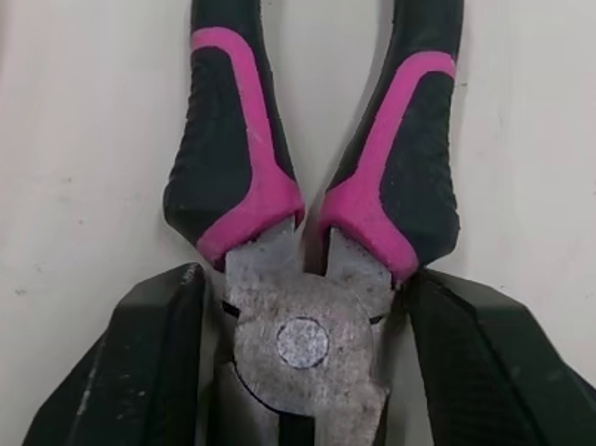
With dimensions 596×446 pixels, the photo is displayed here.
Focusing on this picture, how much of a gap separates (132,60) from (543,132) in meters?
0.09

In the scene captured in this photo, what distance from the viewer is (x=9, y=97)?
0.11 metres

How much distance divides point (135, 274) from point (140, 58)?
0.155 ft

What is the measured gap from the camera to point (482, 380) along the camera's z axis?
2.95 inches

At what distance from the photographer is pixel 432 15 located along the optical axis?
111 mm

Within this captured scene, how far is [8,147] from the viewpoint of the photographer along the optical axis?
111 millimetres

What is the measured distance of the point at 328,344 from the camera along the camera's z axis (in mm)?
89

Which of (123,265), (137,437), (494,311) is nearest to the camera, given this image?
(137,437)

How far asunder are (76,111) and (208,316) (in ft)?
0.16

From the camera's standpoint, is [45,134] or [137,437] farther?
[45,134]

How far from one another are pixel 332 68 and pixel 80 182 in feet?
0.18

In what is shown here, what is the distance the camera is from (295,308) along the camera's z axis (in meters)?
0.09

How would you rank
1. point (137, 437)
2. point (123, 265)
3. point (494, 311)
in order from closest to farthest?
point (137, 437) → point (494, 311) → point (123, 265)

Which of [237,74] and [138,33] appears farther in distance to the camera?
[138,33]

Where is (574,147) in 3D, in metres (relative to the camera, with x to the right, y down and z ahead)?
(0.056, -0.015, 0.121)

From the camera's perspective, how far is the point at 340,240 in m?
0.10

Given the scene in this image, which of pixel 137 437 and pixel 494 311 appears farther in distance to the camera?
pixel 494 311

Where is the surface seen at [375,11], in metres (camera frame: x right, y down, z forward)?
(0.017, -0.046, 0.129)

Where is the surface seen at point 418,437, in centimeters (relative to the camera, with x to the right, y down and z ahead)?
(2.0, 3.5, 9.6)

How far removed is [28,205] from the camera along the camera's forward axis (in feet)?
0.35

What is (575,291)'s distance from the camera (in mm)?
109

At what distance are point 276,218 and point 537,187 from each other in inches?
2.20

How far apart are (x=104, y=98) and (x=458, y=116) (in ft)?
0.24
